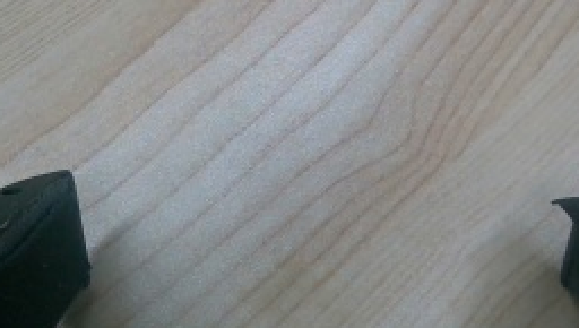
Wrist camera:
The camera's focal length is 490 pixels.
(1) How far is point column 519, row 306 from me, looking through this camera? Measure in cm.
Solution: Around 9 centimetres.
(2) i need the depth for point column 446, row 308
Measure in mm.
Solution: Around 92 millimetres.
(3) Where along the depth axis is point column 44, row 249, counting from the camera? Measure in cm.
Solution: Around 7 centimetres.
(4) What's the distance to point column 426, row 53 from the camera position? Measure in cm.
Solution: Around 12 centimetres.
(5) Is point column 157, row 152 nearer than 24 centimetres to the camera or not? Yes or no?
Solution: Yes.
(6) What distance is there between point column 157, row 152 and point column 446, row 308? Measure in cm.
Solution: Around 7 centimetres.
